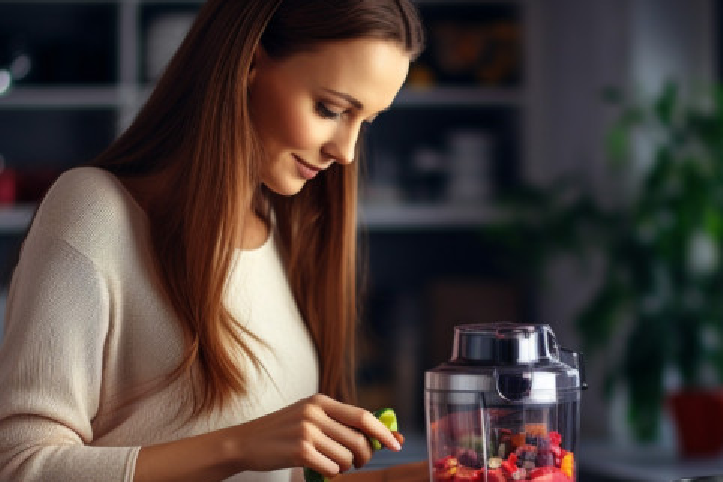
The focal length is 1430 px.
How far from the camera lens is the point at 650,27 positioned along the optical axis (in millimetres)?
4147

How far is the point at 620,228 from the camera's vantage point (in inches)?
157

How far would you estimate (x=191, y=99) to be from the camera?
180 cm

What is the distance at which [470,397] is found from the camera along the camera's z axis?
1.54 meters

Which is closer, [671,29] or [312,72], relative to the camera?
[312,72]

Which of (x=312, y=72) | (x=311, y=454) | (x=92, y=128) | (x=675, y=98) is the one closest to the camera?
(x=311, y=454)

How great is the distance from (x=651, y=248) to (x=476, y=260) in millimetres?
1252

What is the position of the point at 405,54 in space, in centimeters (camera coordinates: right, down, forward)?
(6, -23, 180)

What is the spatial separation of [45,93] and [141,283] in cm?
304

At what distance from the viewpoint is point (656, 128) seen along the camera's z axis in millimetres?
3976

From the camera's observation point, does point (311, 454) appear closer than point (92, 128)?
Yes

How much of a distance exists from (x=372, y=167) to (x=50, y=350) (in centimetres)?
321

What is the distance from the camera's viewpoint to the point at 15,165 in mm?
4856

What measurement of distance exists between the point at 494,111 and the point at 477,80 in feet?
0.72

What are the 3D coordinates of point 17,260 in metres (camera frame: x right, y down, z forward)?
(-0.43, 0.03, 1.83)

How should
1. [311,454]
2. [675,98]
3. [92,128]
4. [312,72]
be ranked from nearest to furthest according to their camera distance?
[311,454] → [312,72] → [675,98] → [92,128]

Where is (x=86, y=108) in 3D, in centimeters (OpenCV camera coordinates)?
(-92, -44, 485)

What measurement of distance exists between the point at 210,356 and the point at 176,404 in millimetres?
74

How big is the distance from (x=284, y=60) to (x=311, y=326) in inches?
16.5

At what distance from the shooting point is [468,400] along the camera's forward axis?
5.05 ft

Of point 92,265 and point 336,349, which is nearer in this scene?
point 92,265

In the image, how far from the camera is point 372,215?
469cm

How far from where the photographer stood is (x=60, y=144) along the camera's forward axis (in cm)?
488
